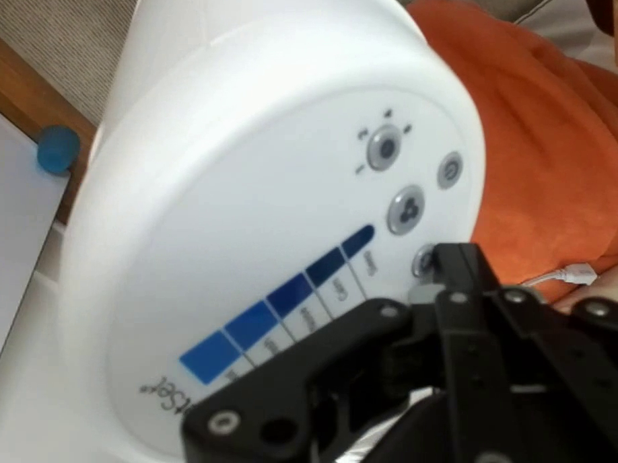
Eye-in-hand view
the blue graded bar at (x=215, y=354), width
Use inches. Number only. 0.5
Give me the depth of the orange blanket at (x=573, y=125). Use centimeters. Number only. 50.3
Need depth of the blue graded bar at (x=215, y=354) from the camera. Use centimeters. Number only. 12.7
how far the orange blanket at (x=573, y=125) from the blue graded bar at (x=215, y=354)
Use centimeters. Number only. 47.2
